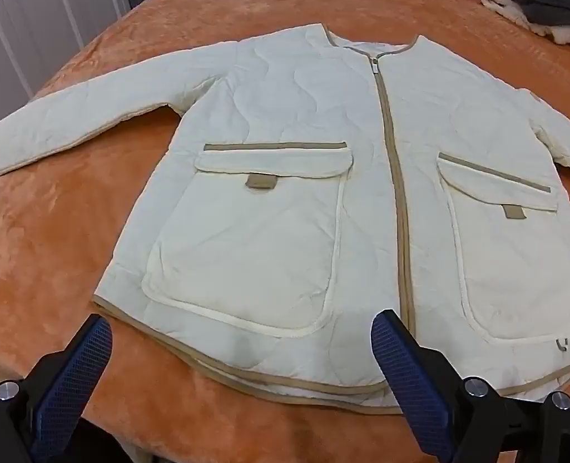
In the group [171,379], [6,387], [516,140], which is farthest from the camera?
[516,140]

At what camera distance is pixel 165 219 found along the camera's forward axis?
1.021ft

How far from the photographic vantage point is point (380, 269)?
281 millimetres

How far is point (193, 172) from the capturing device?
34.8cm

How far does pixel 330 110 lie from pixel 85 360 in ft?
1.30

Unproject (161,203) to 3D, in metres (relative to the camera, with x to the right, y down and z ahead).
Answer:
(-0.121, -0.027, 0.324)

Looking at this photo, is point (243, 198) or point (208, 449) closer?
point (208, 449)

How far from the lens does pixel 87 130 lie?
0.39 meters

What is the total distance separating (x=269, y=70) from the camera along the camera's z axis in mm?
462

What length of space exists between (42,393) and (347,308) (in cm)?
22.2

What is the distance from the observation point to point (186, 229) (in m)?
0.30

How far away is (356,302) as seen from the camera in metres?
0.26

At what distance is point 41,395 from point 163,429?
0.640ft

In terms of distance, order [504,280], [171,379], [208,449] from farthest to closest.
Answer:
[504,280], [171,379], [208,449]

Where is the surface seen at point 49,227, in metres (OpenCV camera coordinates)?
(-0.258, -0.003, 0.316)

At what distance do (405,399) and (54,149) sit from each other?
473 millimetres

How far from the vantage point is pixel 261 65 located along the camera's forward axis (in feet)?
1.53

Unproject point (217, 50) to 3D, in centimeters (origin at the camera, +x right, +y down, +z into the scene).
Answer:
(-10.2, -28.9, 49.1)

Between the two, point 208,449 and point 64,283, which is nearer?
point 208,449

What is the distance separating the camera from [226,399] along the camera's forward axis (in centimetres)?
23.6

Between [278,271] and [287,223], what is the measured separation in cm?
4.9

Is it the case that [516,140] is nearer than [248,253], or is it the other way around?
[248,253]

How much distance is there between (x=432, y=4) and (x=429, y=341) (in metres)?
0.98
